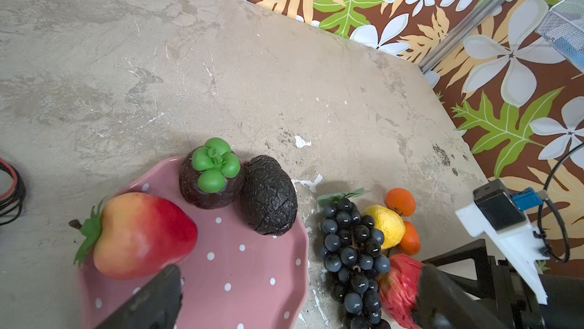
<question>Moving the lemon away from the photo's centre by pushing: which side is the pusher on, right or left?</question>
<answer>left</answer>
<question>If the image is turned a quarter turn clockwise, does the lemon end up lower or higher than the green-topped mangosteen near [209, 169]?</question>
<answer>lower</answer>
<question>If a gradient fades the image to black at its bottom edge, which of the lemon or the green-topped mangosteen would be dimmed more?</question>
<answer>the lemon</answer>
